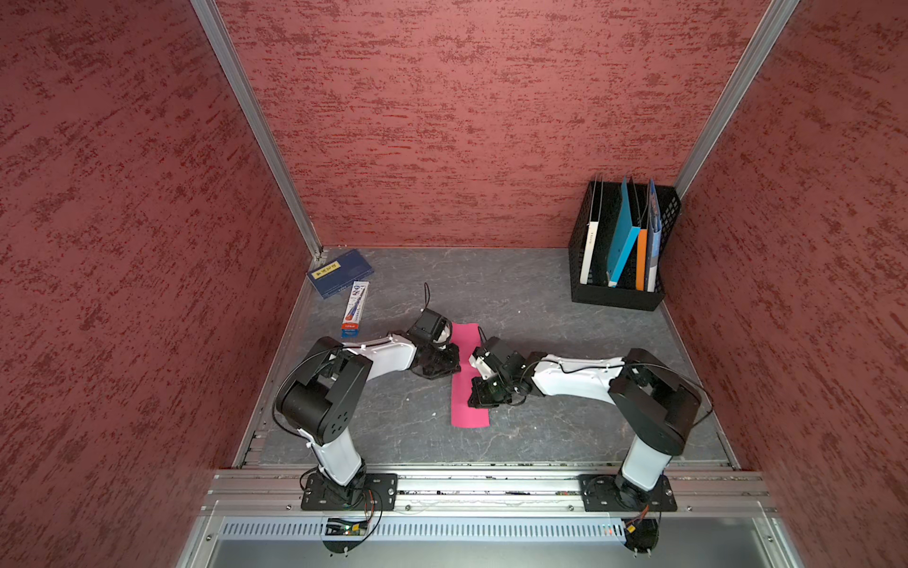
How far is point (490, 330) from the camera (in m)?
1.024
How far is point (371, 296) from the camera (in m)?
1.097
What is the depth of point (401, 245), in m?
1.265
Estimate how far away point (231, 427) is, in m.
0.827
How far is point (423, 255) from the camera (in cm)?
121.9
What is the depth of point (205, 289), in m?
0.735
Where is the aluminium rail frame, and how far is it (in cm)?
(719, 519), 77.5 cm
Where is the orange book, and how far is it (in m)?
(642, 244), 0.912 m
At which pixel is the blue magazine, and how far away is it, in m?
(653, 237), 0.862 m
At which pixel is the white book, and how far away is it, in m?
(592, 228), 0.887 m
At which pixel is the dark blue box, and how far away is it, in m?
(336, 275), 1.143 m
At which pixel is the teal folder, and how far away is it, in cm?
(624, 239), 89.1 cm
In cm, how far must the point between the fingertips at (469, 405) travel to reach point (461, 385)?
5.3
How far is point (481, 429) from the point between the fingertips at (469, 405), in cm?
6.3
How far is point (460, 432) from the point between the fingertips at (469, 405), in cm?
6.7
